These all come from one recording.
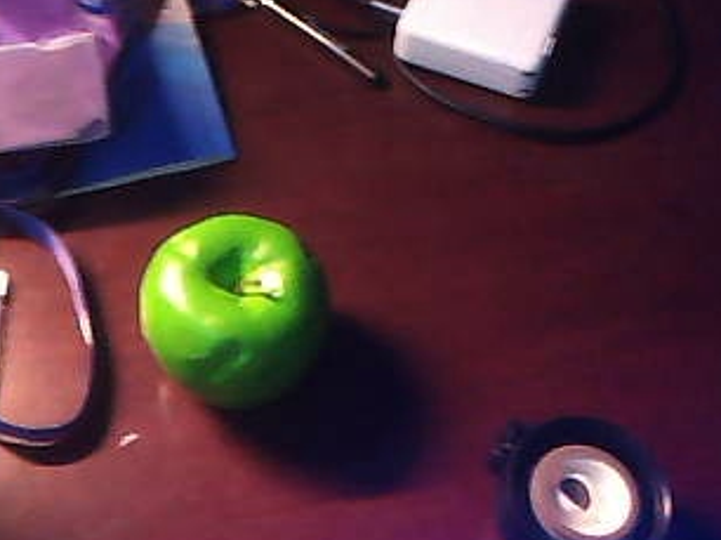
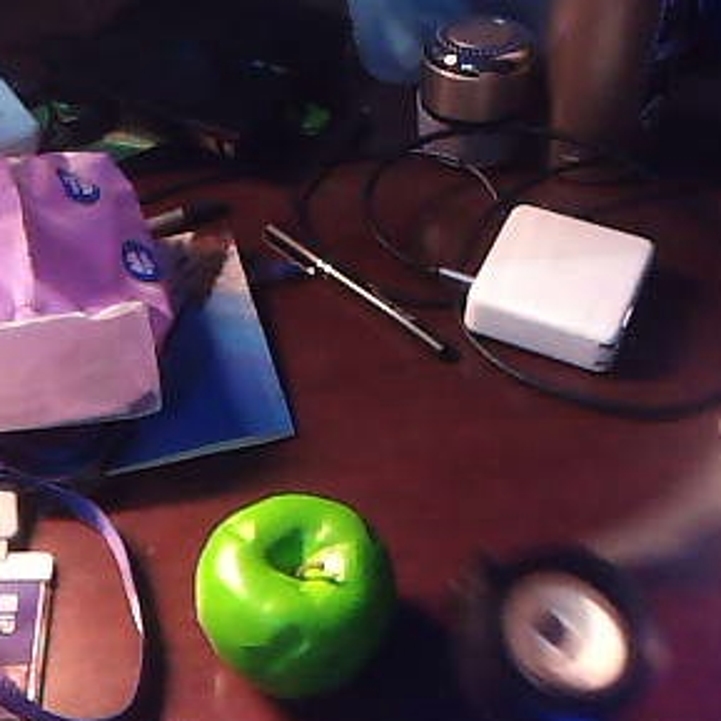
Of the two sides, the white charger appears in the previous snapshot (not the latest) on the right.
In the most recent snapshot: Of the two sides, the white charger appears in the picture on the right.
